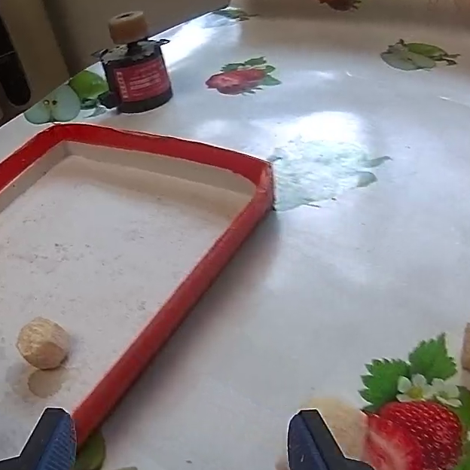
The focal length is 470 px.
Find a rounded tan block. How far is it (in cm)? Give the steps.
Pixel: (43, 343)
Edges: (26, 361), (60, 326)
Size in the image = √((60 - 26)² + (361 - 326)²) = 49 px
Real size ≈ 2.4 cm
Depth = focal length · real size / size in the image = 470 · 2.4 / 49 = 23.0 cm
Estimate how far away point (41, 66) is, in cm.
178.3
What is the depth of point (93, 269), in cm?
27.2
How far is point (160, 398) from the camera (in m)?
0.210
